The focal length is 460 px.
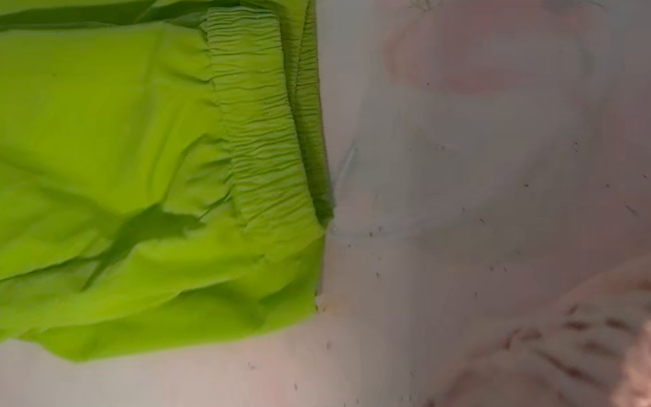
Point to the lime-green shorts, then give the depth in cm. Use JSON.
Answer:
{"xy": [124, 163], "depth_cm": 37.2}

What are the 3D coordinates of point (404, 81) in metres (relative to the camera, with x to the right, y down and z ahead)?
(0.063, -0.090, 0.358)

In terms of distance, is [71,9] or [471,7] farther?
[71,9]

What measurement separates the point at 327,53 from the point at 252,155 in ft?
0.325

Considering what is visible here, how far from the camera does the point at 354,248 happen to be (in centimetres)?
36.5

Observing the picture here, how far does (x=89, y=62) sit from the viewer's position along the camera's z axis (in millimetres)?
365

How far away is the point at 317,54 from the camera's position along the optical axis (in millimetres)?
373

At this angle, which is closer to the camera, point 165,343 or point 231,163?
point 231,163

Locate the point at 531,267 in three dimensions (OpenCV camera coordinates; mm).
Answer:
(158, 47, 333)

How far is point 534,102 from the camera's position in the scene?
33.3cm

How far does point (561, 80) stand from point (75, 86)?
35.5cm

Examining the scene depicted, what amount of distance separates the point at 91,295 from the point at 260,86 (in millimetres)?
165

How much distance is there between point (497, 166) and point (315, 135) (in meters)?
0.142

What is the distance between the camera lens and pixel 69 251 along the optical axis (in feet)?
1.200

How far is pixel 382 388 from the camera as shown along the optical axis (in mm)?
359

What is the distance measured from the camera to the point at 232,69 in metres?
0.333

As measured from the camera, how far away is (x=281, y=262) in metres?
0.361
